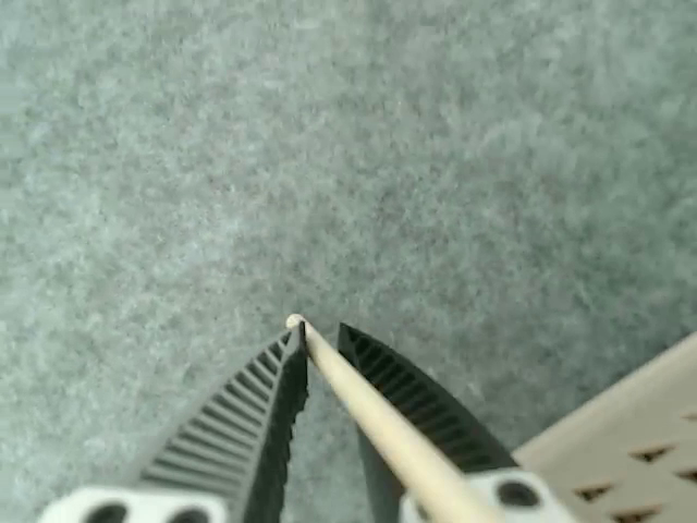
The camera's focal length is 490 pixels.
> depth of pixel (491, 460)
About 8.2 cm.
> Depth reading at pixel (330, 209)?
About 15.6 cm.
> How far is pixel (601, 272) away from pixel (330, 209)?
About 8.6 cm.
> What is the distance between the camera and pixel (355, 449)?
About 14.4 cm.
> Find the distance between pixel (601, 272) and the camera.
About 15.3 cm.
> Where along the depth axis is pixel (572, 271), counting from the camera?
About 15.3 cm.
